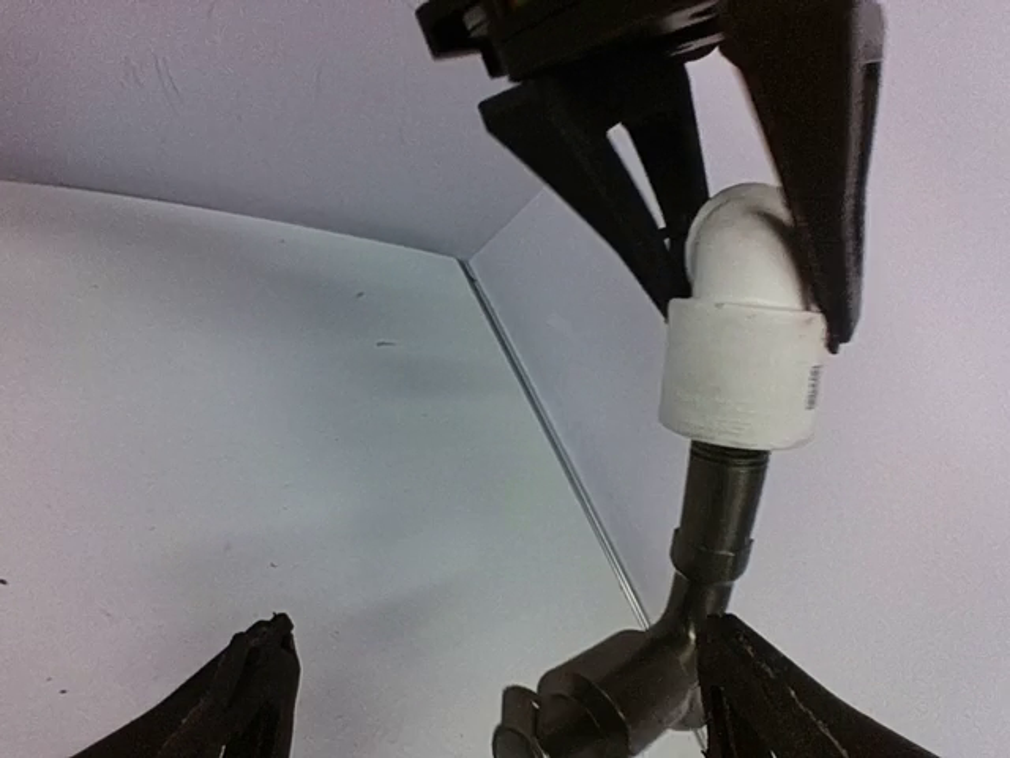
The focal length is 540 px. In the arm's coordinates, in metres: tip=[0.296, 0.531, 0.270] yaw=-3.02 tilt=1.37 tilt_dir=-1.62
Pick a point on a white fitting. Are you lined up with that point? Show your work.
White fitting: pixel (742, 371)
Going straight down, the gripper lands at: (206, 744)
Error right in the picture ≈ 0.014 m
Error up in the picture ≈ 0.039 m
Picture right, in the arm's axes = (cos(yaw), sin(yaw)) = (cos(-3.02), sin(-3.02)) = (-0.993, -0.121)
Picture up, in the arm's axes = (-sin(yaw), cos(yaw)) = (0.121, -0.993)
Move = error right * picture right + error up * picture up = 0.014 * (-0.993, -0.121) + 0.039 * (0.121, -0.993) = (-0.009, -0.040) m
New position = tip + move = (0.296, 0.531) + (-0.009, -0.040) = (0.287, 0.491) m
Distance to move = sqrt((-0.009)^2 + (-0.040)^2) = 0.041 m
Lined up (within 0.02 m)? 0.041 >= 0.02, so no
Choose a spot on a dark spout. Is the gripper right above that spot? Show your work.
Dark spout: pixel (718, 521)
Going straight down, the gripper lands at: (206, 744)
Error right in the picture ≈ 0.034 m
Error up in the picture ≈ 0.026 m
Picture right, in the arm's axes = (cos(yaw), sin(yaw)) = (cos(-3.02), sin(-3.02)) = (-0.993, -0.121)
Picture up, in the arm's axes = (-sin(yaw), cos(yaw)) = (0.121, -0.993)
Move = error right * picture right + error up * picture up = 0.034 * (-0.993, -0.121) + 0.026 * (0.121, -0.993) = (-0.031, -0.030) m
New position = tip + move = (0.296, 0.531) + (-0.031, -0.030) = (0.265, 0.501) m
Distance to move = sqrt((-0.031)^2 + (-0.030)^2) = 0.043 m
Lined up (within 0.02 m)? 0.043 >= 0.02, so no
